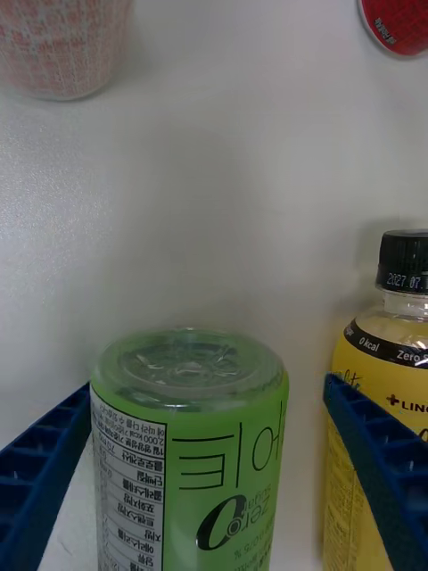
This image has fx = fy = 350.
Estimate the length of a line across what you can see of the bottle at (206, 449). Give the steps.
True size ≈ 5.6 cm
Opposite edges: (94, 449), (281, 449)
Size in pixels = 281 - 94 = 187 px
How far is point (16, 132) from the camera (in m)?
0.113
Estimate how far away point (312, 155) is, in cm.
14.6
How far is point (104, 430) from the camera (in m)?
0.096
